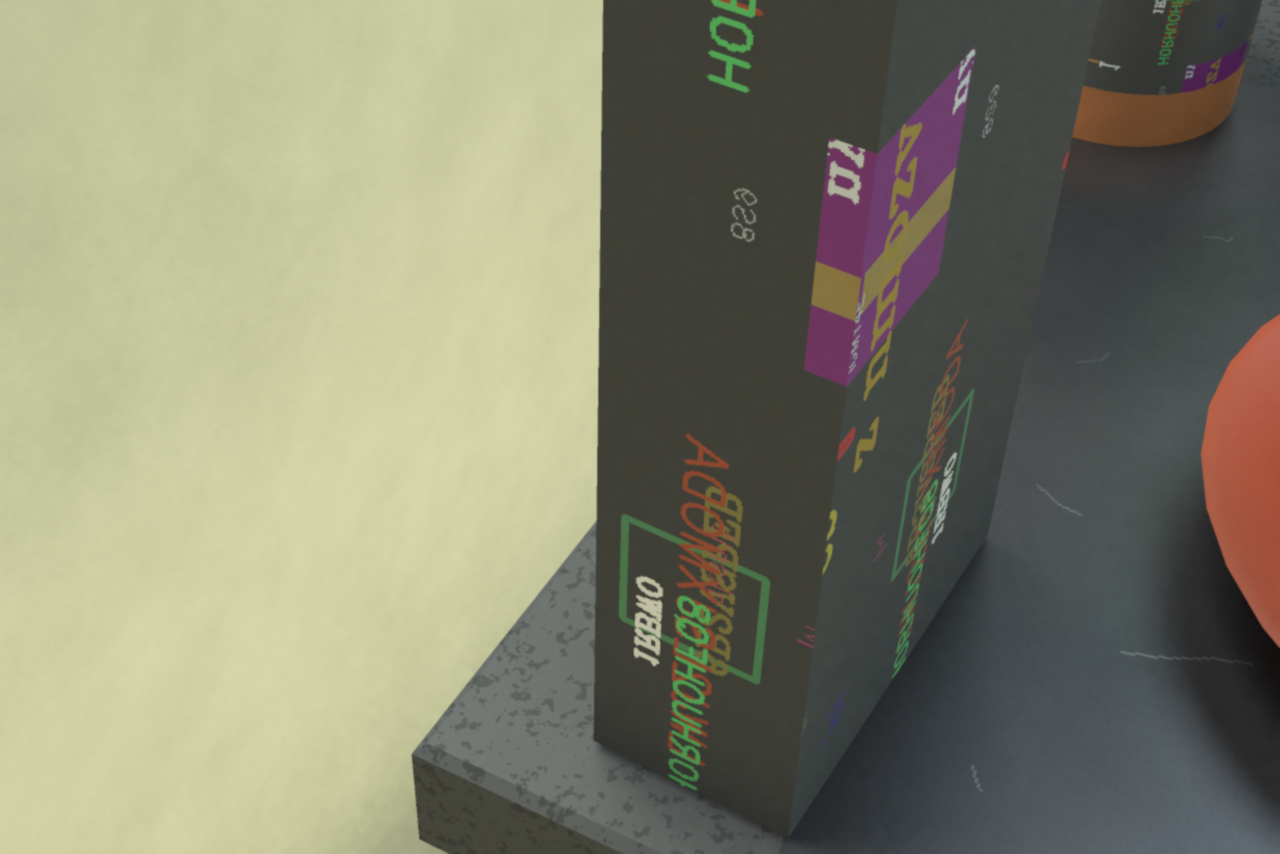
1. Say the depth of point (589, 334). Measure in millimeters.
1053
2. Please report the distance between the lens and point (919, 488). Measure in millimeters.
305
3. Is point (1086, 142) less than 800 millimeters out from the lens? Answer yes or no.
yes
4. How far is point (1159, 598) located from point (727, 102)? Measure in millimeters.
170
